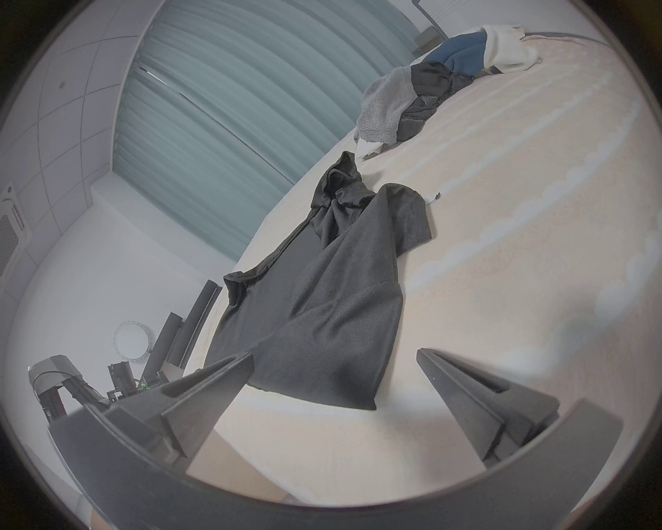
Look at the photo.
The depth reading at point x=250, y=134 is 4.2 feet.
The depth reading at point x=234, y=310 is 1.4 feet.
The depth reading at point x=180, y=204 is 6.0 feet.
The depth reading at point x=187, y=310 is 6.5 feet.
